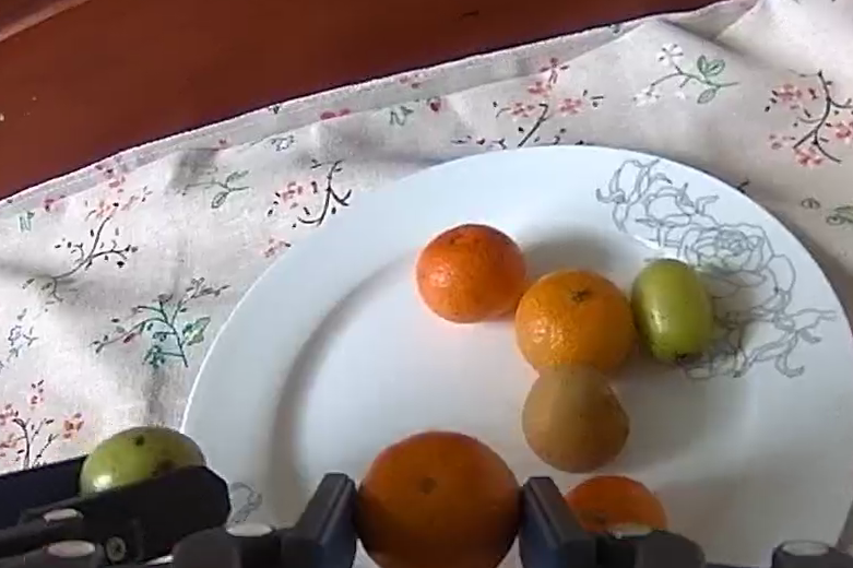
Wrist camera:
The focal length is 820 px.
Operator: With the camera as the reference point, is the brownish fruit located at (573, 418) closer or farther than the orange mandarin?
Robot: Farther
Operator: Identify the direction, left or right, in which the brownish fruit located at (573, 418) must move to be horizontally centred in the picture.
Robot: Left
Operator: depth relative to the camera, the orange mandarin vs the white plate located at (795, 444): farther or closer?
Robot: Closer
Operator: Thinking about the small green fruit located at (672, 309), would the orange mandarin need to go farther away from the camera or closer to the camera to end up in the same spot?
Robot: Farther
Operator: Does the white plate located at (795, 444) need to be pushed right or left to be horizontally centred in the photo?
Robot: Left
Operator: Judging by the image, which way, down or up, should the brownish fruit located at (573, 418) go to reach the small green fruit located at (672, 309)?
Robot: Up
